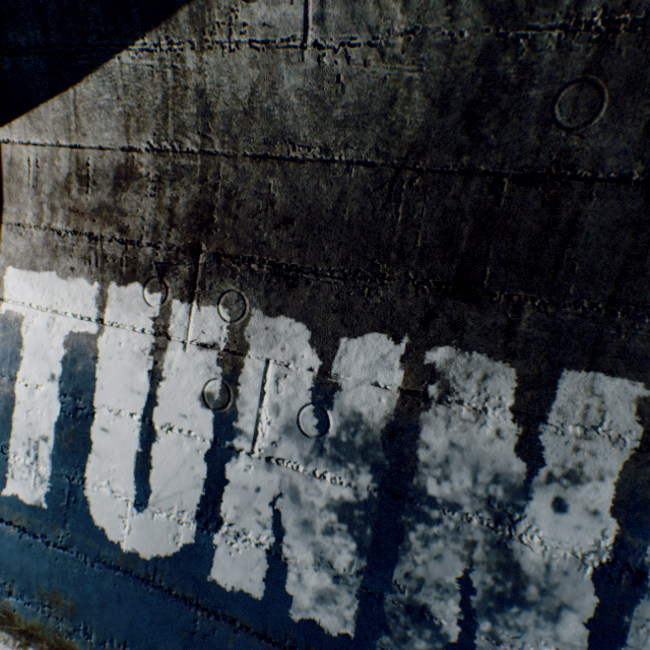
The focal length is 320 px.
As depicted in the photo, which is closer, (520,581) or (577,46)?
(577,46)

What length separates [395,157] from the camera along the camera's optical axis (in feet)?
3.22

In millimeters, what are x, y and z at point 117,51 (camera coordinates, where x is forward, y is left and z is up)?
(1138, 727, 958)

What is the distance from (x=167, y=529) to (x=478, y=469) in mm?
1153

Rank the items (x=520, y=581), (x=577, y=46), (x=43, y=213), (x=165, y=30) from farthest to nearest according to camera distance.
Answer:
(x=43, y=213) → (x=165, y=30) → (x=520, y=581) → (x=577, y=46)

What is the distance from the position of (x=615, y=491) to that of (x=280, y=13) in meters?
1.64

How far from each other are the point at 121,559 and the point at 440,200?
178 centimetres

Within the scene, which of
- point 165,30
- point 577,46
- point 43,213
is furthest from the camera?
point 43,213

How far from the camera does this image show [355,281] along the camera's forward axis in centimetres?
104

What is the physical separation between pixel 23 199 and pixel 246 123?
108cm

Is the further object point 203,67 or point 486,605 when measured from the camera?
point 203,67

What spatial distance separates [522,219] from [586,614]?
1.11m

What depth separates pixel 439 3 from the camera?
844mm

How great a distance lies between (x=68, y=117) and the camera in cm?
127

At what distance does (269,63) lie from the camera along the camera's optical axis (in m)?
1.01

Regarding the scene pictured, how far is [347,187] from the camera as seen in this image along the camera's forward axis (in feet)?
3.37

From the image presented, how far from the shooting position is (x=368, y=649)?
1.06m

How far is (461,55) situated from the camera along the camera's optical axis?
871mm

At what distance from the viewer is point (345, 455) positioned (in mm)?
1061

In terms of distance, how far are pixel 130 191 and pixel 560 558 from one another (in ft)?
6.08

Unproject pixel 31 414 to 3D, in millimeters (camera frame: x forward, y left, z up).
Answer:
(1407, 1269, -389)

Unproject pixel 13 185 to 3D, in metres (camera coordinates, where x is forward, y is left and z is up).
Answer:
(1.40, 1.34, 0.60)
